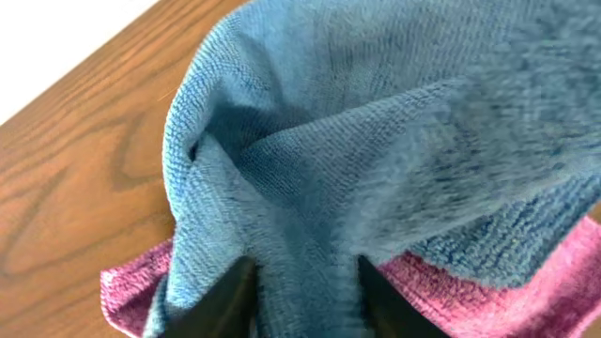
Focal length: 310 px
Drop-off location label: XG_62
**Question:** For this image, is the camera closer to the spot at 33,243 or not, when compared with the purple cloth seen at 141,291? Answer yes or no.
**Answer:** No

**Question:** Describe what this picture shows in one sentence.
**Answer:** A crumpled blue cloth lies over a pink cloth on a brown wood-grain surface, with dark blurry gripper tips at the bottom edge.

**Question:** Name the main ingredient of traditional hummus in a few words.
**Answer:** Chickpeas

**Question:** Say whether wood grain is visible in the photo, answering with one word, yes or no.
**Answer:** Yes

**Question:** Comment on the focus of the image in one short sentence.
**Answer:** The image is somewhat soft, with the dark shapes at the bottom edge especially blurry.

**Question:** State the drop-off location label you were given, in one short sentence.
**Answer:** The drop-off location label is XG_62.

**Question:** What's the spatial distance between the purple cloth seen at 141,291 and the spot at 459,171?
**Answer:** 16.1 cm

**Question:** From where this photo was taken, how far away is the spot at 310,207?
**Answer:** 10.7 cm

